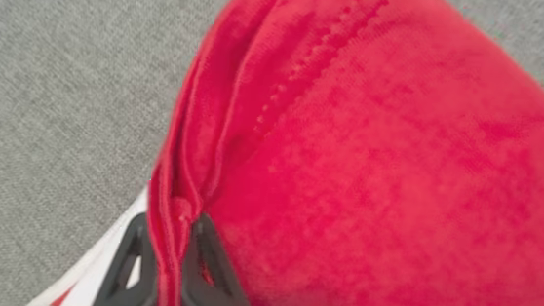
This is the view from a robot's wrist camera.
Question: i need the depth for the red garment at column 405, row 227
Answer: Along the camera's viewing axis, the red garment at column 405, row 227 is 0.126 meters out.

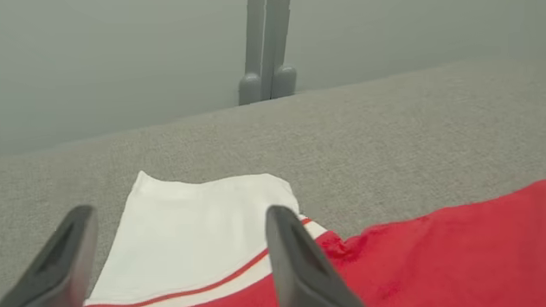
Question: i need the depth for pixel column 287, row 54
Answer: Along the camera's viewing axis, pixel column 287, row 54 is 0.791 meters out.

